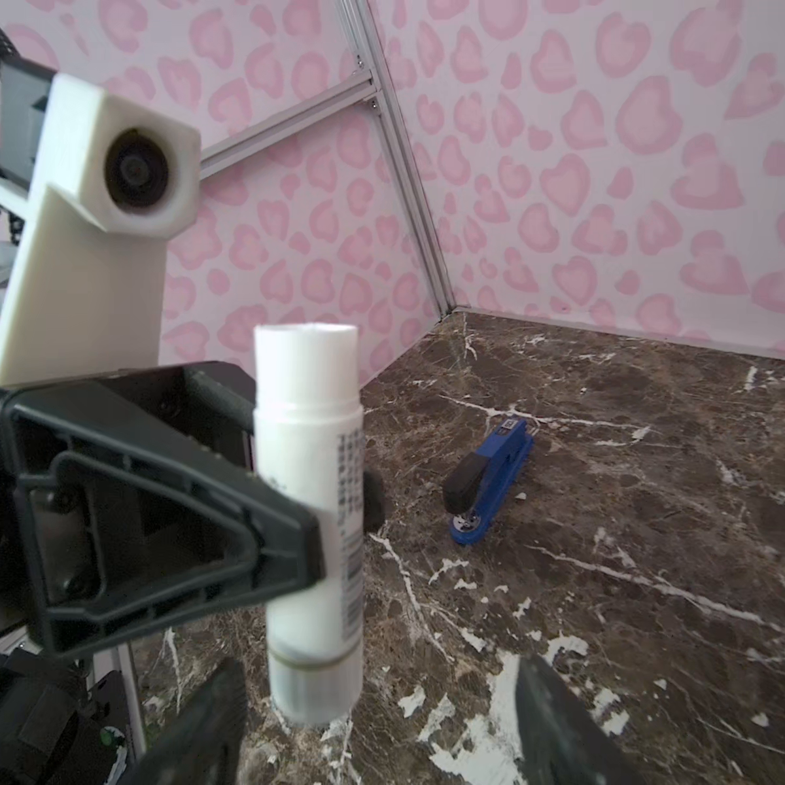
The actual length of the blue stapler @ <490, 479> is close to 14.3 cm.
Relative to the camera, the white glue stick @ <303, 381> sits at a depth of 9.2 cm.
